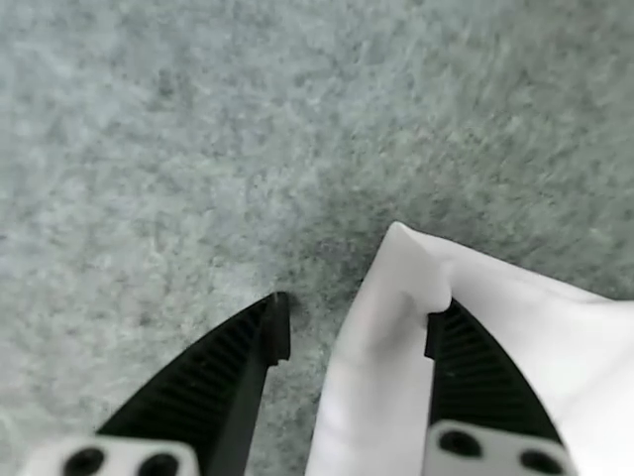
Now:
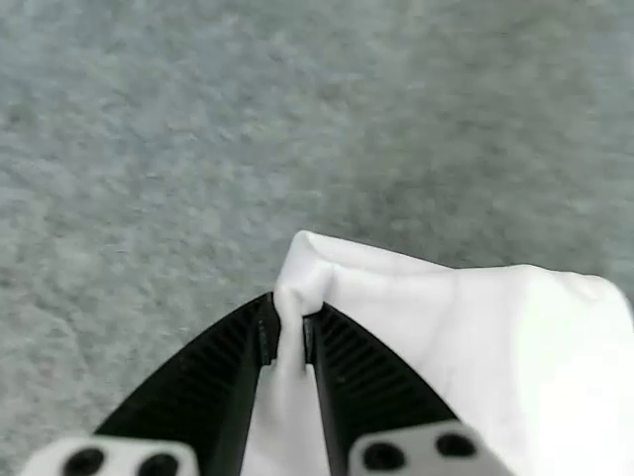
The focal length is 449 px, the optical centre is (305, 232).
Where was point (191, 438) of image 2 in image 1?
on the gripper
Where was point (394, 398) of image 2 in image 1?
on the gripper
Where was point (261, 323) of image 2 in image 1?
on the gripper
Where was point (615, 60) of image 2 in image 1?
out of view
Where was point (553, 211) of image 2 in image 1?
out of view
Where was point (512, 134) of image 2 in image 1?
out of view
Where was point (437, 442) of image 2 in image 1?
on the gripper
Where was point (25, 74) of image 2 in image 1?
out of view
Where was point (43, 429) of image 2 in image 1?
hidden
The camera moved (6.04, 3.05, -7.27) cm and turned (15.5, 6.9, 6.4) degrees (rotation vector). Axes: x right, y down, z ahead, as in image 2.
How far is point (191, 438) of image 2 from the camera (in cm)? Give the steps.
In image 1: it moves with the camera, so can't triangulate
Estimated depth ≈ 7.8 cm
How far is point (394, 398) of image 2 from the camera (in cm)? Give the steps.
In image 1: it moves with the camera, so can't triangulate
Estimated depth ≈ 9.0 cm
